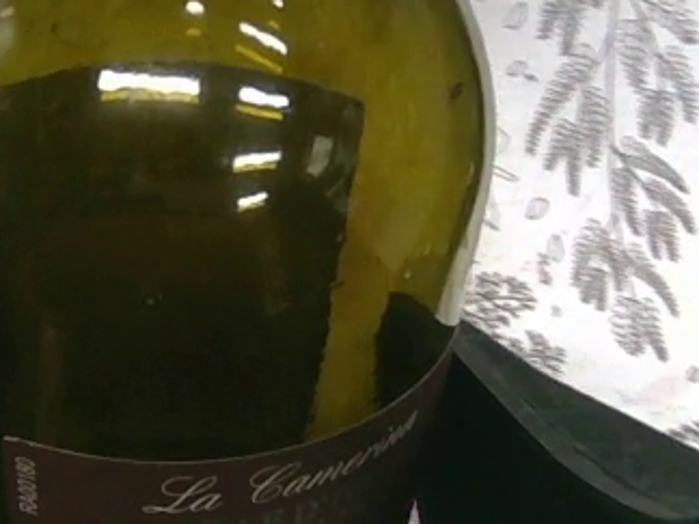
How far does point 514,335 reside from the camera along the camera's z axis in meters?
0.23

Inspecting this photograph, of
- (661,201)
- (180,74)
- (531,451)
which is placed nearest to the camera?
(180,74)

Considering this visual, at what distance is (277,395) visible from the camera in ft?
0.29

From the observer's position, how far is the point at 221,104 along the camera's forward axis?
7.7cm

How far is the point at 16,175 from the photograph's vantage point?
7.8 cm

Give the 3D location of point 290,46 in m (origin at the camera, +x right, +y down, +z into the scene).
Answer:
(-0.005, -0.019, 0.079)

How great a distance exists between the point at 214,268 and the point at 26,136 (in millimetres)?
20

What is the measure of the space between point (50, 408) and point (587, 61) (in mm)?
179

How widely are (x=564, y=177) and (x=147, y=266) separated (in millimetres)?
166

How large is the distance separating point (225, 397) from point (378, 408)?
18mm

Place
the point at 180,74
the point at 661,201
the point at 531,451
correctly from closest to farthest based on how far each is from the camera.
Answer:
the point at 180,74 → the point at 531,451 → the point at 661,201

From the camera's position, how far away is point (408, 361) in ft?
0.32

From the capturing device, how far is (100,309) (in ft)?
0.27

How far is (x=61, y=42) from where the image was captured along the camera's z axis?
0.08 m

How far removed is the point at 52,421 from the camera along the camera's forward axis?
3.38 inches

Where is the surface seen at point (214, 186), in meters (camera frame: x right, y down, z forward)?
(-0.012, -0.006, 0.078)

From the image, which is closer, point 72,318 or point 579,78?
point 72,318

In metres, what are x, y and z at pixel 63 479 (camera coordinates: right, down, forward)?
(-0.028, 0.021, 0.089)

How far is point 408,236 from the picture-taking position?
9.0 cm

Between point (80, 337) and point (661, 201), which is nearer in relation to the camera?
point (80, 337)

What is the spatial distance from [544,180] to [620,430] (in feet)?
0.45

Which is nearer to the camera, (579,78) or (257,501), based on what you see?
(257,501)
